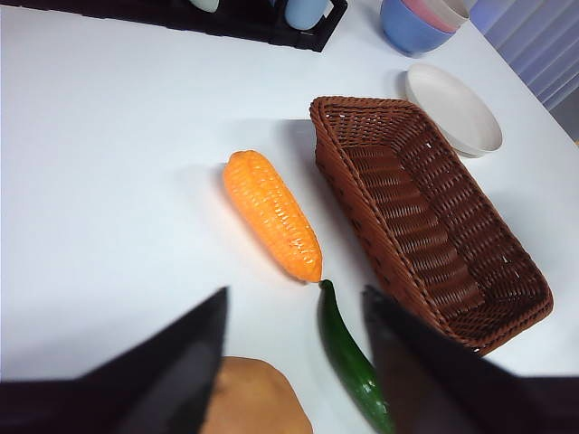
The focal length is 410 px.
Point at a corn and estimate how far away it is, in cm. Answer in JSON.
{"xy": [260, 194], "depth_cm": 35.2}
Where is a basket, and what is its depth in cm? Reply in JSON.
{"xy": [443, 252], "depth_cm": 46.1}
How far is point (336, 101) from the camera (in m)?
0.44
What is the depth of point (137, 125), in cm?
38.9
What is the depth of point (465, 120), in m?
0.72
